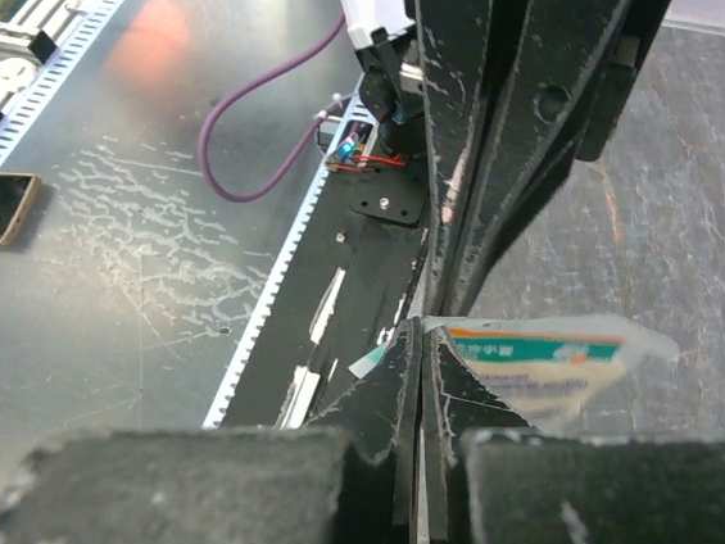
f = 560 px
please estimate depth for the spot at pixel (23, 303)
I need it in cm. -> 55.7cm.
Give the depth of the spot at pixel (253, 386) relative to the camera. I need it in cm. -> 48.3cm.
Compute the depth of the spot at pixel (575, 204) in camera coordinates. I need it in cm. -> 51.0cm.
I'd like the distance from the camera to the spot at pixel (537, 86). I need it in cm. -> 13.2cm.
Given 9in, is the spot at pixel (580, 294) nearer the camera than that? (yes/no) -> No.
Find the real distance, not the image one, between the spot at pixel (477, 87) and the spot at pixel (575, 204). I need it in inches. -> 16.1in.
